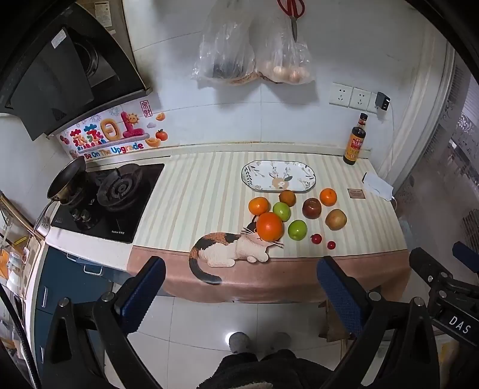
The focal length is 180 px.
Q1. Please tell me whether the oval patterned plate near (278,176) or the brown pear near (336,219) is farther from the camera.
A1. oval patterned plate

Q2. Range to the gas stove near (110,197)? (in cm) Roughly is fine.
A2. 66

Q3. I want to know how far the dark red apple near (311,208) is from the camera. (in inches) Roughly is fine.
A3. 21

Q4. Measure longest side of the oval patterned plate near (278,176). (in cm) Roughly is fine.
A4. 29

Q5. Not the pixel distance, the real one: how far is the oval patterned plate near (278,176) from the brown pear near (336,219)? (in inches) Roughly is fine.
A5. 11

